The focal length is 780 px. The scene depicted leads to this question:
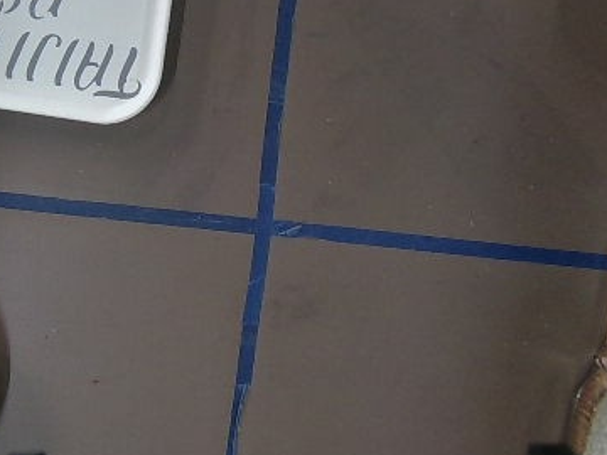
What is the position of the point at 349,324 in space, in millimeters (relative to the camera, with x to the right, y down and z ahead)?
(29, 61, 502)

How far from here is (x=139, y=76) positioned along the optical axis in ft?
1.501

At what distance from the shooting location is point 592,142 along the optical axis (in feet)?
1.638

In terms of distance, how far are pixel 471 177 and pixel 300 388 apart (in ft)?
0.560

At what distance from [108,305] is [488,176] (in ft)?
0.819

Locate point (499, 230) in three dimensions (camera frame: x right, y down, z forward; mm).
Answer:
(122, 1, 503)

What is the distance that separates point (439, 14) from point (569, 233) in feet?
0.526

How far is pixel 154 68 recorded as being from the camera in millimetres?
452

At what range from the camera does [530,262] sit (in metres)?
0.509

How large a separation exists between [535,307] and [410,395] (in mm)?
97

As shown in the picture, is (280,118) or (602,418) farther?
(602,418)

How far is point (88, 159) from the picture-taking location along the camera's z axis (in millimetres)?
465

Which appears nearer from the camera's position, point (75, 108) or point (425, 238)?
point (75, 108)

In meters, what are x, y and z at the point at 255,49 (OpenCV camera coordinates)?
(-0.029, -0.108, 0.465)

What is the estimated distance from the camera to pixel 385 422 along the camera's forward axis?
516mm

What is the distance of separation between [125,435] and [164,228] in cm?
13.7

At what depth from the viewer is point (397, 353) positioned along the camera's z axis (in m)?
0.509

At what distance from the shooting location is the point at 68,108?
45.3 centimetres

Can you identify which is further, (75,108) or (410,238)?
(410,238)

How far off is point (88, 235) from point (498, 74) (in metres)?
0.270

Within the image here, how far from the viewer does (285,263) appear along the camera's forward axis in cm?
49.1
